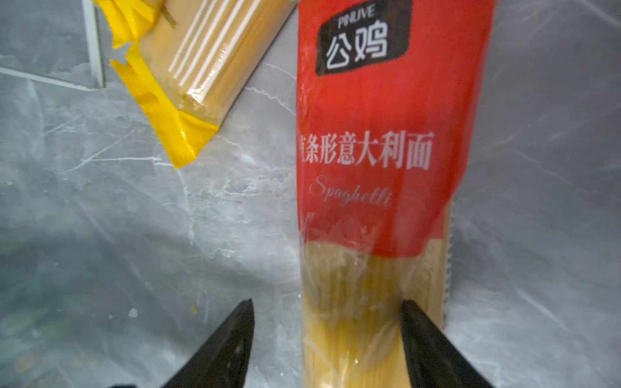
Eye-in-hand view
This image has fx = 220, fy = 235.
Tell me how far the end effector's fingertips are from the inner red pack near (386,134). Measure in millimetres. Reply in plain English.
That's about 74 mm.

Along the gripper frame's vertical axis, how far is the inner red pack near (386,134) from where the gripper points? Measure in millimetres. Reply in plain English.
It's 69 mm up in the gripper's frame.

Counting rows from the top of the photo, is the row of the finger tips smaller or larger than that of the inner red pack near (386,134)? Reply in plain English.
The row number is larger for the finger tips.

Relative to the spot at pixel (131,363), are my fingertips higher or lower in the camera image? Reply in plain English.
In the camera image, the fingertips appear higher than the spot at pixel (131,363).

